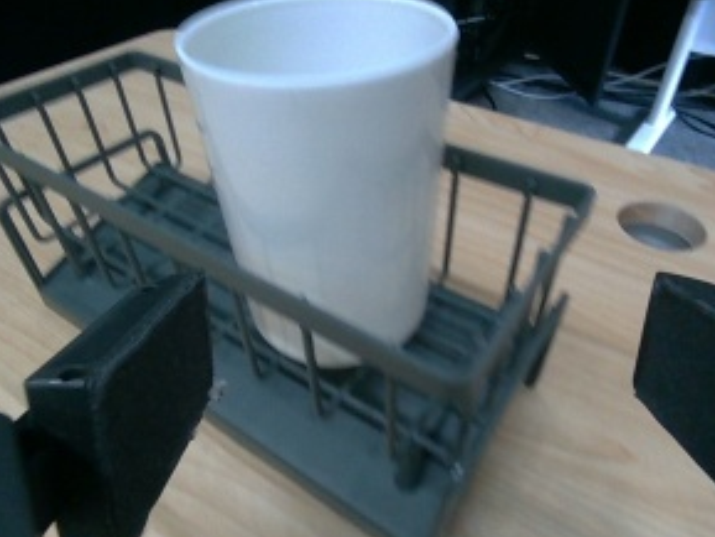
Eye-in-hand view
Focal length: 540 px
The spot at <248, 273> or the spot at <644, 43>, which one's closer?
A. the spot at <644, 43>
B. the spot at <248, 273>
B
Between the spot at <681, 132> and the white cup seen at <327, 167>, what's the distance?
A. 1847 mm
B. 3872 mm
A
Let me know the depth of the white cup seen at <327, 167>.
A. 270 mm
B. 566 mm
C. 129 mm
C
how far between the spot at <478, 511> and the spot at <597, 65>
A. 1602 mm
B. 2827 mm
A
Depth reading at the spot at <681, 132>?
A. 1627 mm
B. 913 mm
A
